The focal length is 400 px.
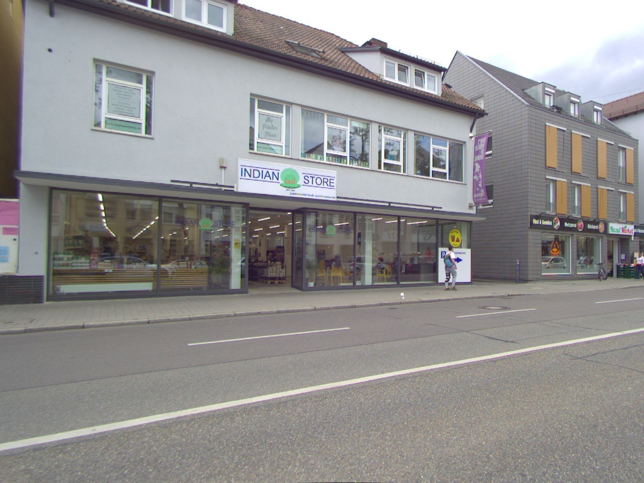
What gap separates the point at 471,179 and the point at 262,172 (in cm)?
1030

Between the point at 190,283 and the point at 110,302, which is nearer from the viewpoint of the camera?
the point at 110,302

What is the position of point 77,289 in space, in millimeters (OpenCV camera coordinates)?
(-6859, 1288, 11608)

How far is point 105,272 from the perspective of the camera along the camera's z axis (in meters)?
12.4

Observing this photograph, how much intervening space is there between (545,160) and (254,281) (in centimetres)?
1667

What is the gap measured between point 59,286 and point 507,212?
20.1 m

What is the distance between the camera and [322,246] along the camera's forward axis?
25374 mm

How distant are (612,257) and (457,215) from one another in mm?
15132

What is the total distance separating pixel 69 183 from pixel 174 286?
12.8ft

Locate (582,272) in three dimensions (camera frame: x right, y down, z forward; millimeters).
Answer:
(15380, 1735, 22462)

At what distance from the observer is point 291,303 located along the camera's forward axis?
10.9m

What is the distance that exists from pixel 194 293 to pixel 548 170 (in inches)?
761

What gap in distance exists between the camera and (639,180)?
27.4m

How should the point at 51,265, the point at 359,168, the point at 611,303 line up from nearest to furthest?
the point at 611,303
the point at 51,265
the point at 359,168

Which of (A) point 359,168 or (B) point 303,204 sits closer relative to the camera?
(B) point 303,204

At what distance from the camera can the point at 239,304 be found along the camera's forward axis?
10570 mm

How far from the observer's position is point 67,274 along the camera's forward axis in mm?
11924

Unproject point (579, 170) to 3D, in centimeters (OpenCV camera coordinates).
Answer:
(1519, -402, 2248)

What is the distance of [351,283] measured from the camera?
15.6m

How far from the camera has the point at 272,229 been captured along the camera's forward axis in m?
30.5

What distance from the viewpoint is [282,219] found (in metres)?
22.6

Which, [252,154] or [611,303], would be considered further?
[252,154]

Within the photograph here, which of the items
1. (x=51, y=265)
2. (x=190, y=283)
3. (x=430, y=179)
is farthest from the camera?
(x=430, y=179)
